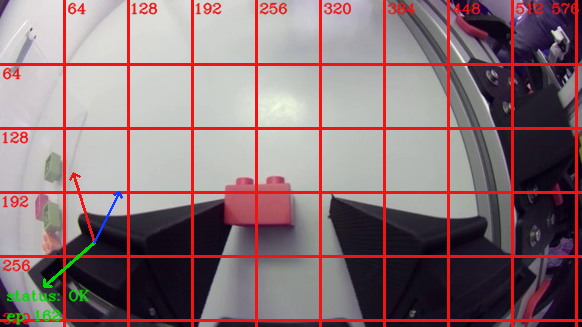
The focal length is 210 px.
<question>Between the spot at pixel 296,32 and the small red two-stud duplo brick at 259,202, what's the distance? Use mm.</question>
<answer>169</answer>
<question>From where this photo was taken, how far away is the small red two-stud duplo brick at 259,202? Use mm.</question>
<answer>93</answer>
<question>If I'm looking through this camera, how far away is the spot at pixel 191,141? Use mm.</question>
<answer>146</answer>
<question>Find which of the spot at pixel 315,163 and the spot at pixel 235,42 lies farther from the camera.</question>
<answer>spot at pixel 235,42</answer>
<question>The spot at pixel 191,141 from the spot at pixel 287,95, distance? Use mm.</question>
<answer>81</answer>
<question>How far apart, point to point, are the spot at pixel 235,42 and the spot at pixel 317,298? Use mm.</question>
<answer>226</answer>
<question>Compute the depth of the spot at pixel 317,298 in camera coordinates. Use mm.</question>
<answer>95</answer>
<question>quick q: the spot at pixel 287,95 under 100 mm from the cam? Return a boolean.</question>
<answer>false</answer>
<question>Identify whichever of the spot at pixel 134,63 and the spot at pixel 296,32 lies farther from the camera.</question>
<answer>spot at pixel 134,63</answer>
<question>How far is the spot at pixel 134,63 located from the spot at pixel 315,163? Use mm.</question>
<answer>269</answer>
